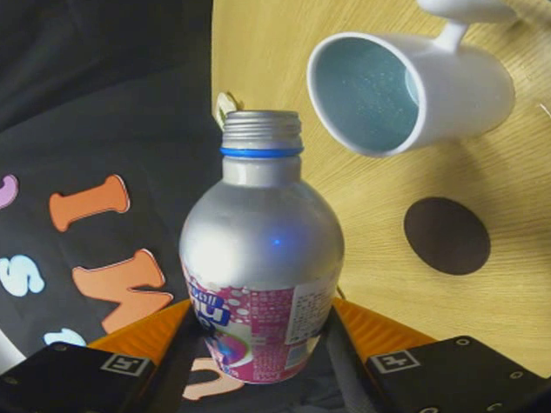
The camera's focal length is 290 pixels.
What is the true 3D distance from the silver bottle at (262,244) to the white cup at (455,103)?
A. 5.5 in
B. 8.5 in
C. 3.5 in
C

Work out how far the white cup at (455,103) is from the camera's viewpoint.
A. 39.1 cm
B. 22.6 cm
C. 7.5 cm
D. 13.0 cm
C

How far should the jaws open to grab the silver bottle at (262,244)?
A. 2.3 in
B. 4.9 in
A

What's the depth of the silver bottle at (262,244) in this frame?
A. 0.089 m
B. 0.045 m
A

